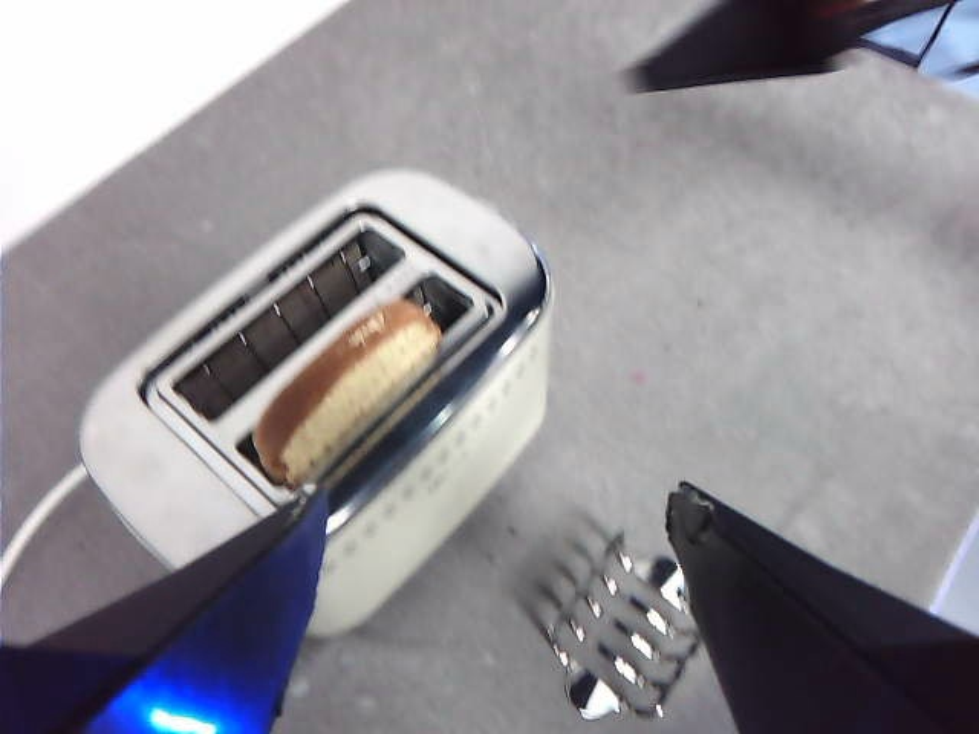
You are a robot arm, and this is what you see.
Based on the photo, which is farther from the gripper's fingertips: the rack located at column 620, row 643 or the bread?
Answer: the rack
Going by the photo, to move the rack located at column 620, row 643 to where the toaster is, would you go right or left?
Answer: left
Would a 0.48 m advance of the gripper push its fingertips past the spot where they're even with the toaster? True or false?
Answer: true
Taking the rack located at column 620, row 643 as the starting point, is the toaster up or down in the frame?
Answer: up
